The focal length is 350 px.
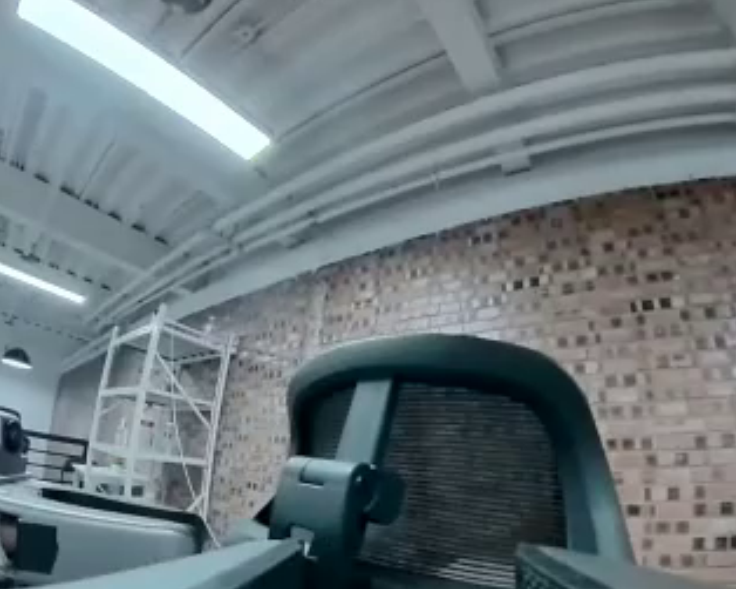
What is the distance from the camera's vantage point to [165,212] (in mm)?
3058

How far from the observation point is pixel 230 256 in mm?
2759

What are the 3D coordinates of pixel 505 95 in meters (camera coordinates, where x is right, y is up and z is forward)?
(0.545, 0.857, 1.381)

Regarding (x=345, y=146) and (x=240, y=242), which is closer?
(x=345, y=146)

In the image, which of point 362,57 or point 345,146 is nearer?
point 362,57

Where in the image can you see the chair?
(481,447)

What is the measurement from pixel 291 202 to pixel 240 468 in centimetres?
175.3

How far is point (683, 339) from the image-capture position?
1.021m

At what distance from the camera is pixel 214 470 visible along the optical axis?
2.280 meters

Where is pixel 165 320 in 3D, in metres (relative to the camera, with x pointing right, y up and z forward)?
(-1.369, -0.132, 2.284)

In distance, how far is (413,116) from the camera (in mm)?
1997

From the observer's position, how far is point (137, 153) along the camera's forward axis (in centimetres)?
243.0

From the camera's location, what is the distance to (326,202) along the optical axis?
2110mm

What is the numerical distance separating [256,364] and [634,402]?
7.378 feet

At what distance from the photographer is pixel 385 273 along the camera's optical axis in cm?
205.8

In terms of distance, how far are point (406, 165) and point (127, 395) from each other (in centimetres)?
229.2

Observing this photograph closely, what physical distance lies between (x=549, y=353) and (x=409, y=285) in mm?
840

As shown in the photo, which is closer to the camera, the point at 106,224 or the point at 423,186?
the point at 423,186
